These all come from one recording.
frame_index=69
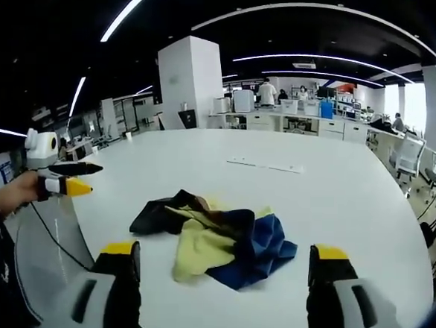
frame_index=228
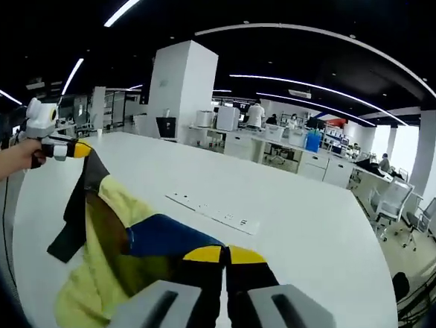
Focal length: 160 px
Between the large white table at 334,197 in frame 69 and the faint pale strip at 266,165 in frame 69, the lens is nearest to the large white table.
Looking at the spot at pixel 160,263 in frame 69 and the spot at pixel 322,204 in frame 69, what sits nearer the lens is the spot at pixel 160,263 in frame 69.
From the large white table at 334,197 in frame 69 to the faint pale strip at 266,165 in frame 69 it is 0.282 m.
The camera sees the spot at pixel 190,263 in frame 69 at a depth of 0.209 m.
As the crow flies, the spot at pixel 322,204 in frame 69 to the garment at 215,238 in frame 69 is 0.280 m.
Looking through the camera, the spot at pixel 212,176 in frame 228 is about 0.668 m away.
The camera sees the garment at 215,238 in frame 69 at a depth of 0.248 m.
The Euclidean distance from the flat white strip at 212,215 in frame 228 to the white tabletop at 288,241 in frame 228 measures 0.215 m.
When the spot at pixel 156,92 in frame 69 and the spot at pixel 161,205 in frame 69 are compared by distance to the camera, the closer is the spot at pixel 161,205 in frame 69.
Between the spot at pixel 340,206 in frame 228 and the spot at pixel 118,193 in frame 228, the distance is 0.745 m.
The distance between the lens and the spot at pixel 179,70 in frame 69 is 2.727 m.
